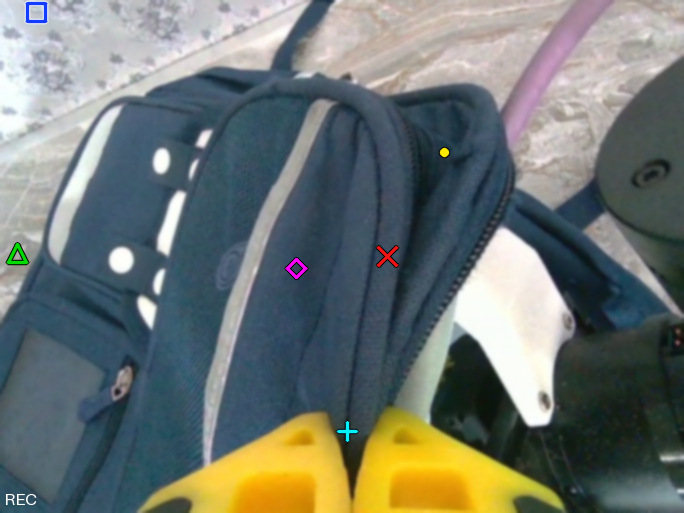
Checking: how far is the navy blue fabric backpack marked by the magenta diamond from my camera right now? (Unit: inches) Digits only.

4.6

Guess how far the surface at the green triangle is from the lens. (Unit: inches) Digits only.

17.0

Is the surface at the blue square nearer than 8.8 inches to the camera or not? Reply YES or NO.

NO.

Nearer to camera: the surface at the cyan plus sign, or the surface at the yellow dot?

surface at the cyan plus sign

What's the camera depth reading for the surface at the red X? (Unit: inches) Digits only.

3.5

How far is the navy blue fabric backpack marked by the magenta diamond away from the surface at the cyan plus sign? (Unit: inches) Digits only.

1.8

